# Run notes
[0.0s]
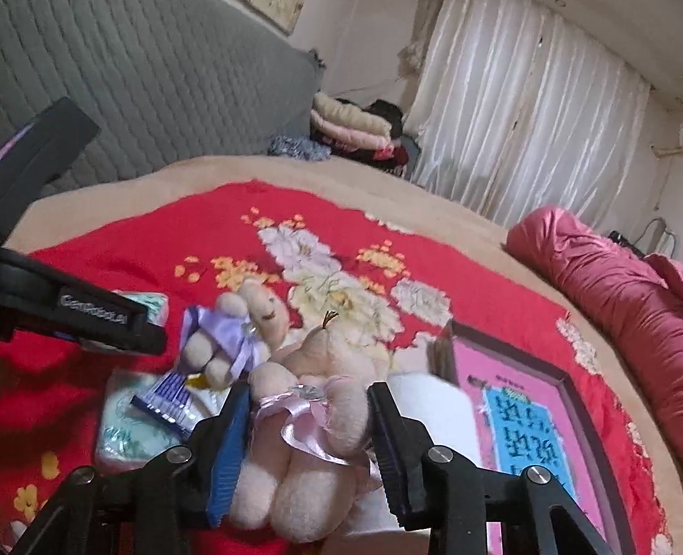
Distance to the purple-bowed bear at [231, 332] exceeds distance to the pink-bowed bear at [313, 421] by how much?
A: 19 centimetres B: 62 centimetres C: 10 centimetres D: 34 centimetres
C: 10 centimetres
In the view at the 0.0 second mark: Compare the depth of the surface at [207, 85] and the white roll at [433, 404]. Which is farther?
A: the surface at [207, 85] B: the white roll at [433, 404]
A: the surface at [207, 85]
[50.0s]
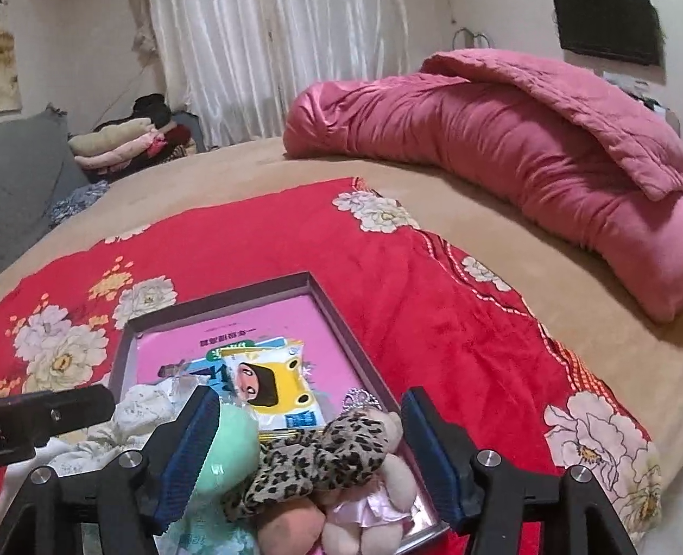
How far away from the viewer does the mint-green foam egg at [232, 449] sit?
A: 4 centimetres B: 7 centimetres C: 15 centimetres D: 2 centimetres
C: 15 centimetres
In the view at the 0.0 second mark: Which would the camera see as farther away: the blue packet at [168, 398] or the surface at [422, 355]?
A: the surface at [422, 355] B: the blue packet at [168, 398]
A: the surface at [422, 355]
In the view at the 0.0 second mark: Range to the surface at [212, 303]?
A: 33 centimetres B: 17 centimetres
A: 33 centimetres
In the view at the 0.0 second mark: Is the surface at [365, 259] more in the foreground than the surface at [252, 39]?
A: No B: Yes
B: Yes
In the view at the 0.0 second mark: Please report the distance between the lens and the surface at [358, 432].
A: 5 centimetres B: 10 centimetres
B: 10 centimetres
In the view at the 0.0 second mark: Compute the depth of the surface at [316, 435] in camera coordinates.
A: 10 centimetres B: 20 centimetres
A: 10 centimetres
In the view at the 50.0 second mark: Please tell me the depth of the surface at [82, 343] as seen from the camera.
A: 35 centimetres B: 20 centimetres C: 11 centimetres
A: 35 centimetres
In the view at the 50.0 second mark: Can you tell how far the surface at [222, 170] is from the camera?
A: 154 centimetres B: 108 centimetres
B: 108 centimetres
